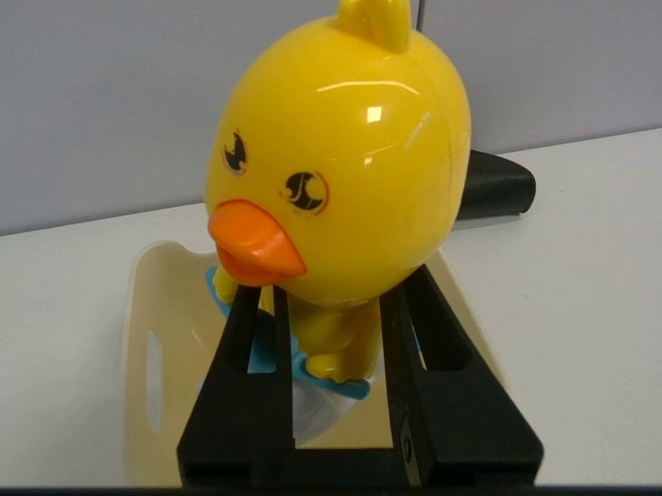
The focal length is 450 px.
further back: the surface at x=391, y=90 or the surface at x=38, y=436 ... surface at x=38, y=436
lens-to-surface at x=629, y=359 distance (cm) ... 27.9
distance from the surface at x=5, y=80 to the surface at x=391, y=90 (cm) ... 30.6
estimated depth of the surface at x=5, y=80 (cm) ... 27.1
the surface at x=25, y=298 z-depth (cm) ... 31.7
camera-nearest of the surface at x=455, y=274 and the surface at x=287, y=109 ... surface at x=287, y=109
